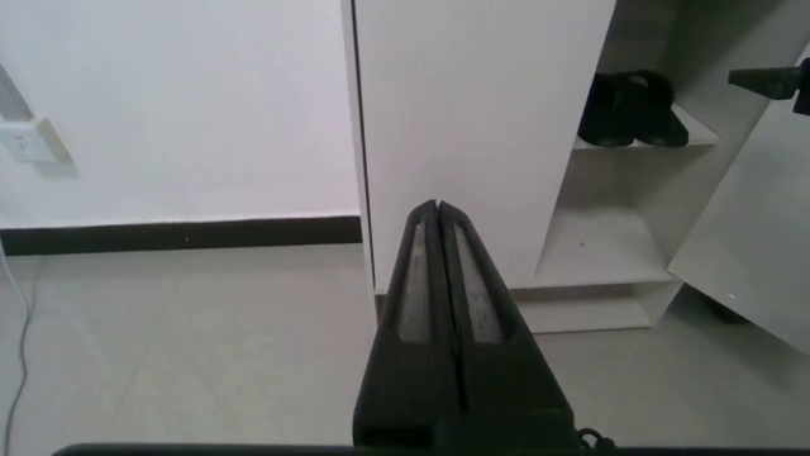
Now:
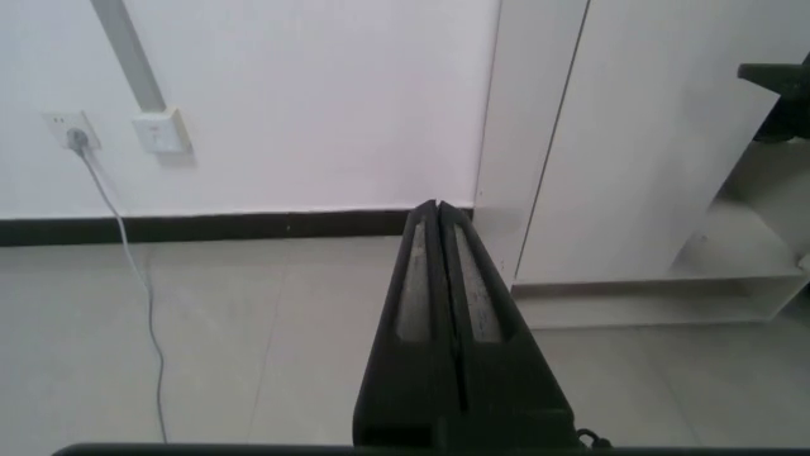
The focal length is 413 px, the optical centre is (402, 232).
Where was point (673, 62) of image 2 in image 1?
[462, 63]
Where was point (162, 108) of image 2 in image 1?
[28, 117]
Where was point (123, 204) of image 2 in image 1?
[6, 216]
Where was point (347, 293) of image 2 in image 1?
[231, 303]
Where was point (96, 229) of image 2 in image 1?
out of view
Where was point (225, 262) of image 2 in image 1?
[115, 274]
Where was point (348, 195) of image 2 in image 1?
[237, 205]
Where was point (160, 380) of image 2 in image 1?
[17, 396]
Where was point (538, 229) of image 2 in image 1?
[378, 236]
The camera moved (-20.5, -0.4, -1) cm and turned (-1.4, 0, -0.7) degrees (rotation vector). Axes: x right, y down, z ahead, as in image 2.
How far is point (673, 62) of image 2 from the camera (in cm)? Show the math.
In image 1: (462, 63)
Lens distortion: small
With the camera's turn undone = (462, 63) rotated by (1.4, 0, 0.7) degrees = (465, 52)
Parallax in x = 465 - 673 = -208 px
Pixels from centre = 465 - 402 = 63 px
Depth = (focal length * move right - pixels from centre * move ahead) / parallax = (413 * (-20.5) - 63 * (-1)) / (-208) = (-8466.5 - (-63)) / (-208) = -8403.5 / (-208) = 40.4 cm
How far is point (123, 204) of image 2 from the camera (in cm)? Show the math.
In image 1: (6, 216)
Lens distortion: small
With the camera's turn undone = (6, 216) rotated by (1.4, 0, 0.7) degrees = (6, 201)
Parallax in x = 6 - 123 = -117 px
Pixels from centre = 6 - 402 = -396 px
Depth = (focal length * move right - pixels from centre * move ahead) / parallax = (413 * (-20.5) - (-396) * (-1)) / (-117) = (-8466.5 - 396) / (-117) = -8862.5 / (-117) = 75.7 cm
